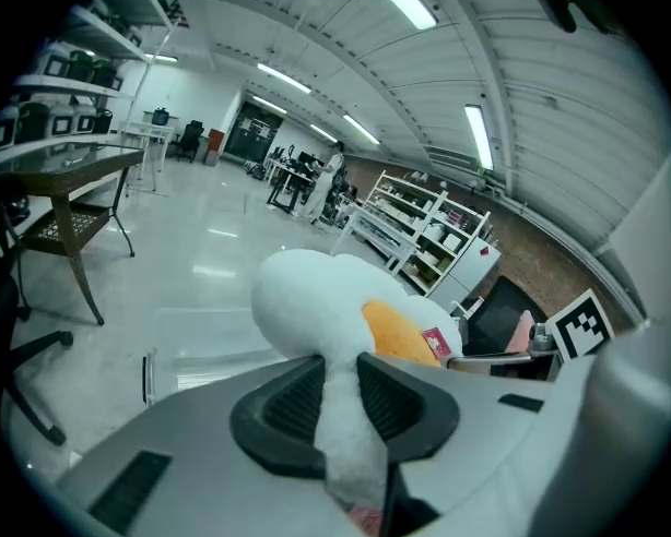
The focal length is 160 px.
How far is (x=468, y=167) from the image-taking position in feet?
7.583

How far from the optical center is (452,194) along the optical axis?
3.096 meters

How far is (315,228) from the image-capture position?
3028 millimetres

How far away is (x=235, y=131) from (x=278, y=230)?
5.514 metres

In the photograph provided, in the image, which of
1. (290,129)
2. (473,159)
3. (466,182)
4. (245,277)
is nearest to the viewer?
(245,277)

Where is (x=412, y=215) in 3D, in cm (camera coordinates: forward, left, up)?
(363.4, -183.9, 127.6)

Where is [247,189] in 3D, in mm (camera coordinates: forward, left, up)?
(3037, 1840, 1661)

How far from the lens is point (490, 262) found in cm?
205.7

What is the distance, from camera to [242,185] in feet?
10.373

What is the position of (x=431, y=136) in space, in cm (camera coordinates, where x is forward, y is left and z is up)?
(253.3, -192.0, 268.3)

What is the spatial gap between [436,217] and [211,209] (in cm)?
367.9

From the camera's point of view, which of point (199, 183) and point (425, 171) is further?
point (425, 171)

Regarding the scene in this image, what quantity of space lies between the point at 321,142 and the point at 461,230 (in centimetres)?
533.6

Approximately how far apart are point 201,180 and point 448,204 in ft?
15.121

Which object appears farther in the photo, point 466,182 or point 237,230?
point 466,182

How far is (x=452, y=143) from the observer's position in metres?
2.269

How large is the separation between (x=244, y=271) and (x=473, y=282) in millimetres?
3153

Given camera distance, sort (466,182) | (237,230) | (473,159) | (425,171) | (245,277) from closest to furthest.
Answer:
(245,277), (237,230), (473,159), (466,182), (425,171)

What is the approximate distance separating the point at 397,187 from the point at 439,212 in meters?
1.557

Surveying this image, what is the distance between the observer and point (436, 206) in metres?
2.848

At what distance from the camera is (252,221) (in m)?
1.949

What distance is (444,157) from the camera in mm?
2633
